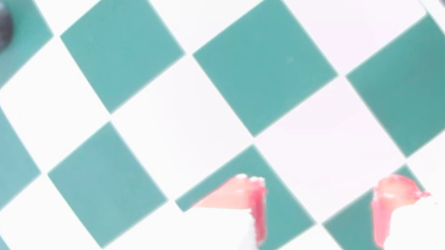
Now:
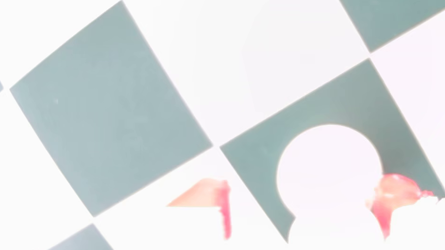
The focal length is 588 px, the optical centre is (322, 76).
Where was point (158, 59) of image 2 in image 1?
[154, 5]
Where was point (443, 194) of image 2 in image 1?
[337, 75]
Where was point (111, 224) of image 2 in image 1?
[123, 121]
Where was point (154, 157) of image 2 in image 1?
[151, 67]
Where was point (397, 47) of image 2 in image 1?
out of view
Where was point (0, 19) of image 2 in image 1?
out of view
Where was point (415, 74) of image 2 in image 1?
out of view
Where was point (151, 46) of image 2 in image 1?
out of view
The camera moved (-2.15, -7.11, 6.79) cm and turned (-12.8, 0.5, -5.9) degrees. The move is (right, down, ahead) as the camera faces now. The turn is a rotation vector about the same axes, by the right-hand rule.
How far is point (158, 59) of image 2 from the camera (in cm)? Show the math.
In image 1: (154, 5)
Lens distortion: too large to triangulate
Estimated depth ≈ 11.9 cm
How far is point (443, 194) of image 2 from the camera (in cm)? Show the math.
In image 1: (337, 75)
Lens distortion: too large to triangulate
Estimated depth ≈ 12.7 cm
